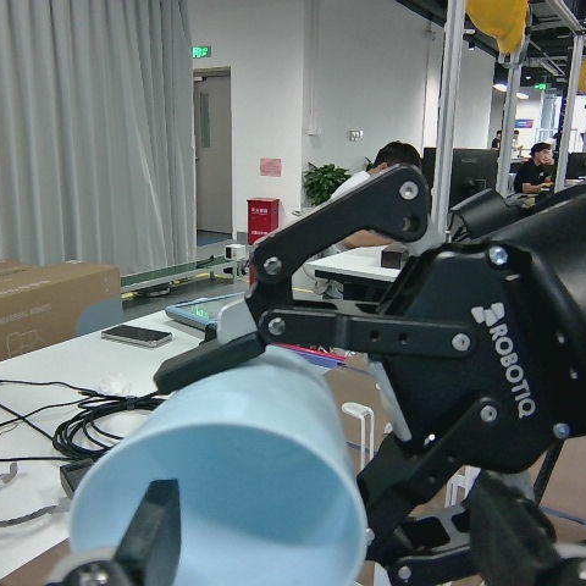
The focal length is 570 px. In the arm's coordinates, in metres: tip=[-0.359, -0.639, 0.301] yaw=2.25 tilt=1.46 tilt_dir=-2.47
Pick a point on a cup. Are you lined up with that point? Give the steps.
Cup: pixel (263, 528)
Where the gripper would land if lowered vertically: (332, 498)
Error right in the image ~ -0.020 m
Error up in the image ~ 0.011 m (measured parallel to the ground, though from here the point appears below the landing spot)
Image right, in the arm's axes = (cos(yaw), sin(yaw)) = (cos(2.25), sin(2.25)) = (-0.628, 0.778)
Image up, in the arm's axes = (-sin(yaw), cos(yaw)) = (-0.778, -0.628)
Move = error right * image right + error up * image up = -0.020 * (-0.628, 0.778) + 0.011 * (-0.778, -0.628) = (0.004, -0.022) m
Target = tip + move = (-0.359, -0.639) + (0.004, -0.022) = (-0.355, -0.661) m
Distance to move = sqrt(0.004**2 + (-0.022)**2) = 0.022 m
Lined up (within 0.02 m)? 0.022 >= 0.02, so no
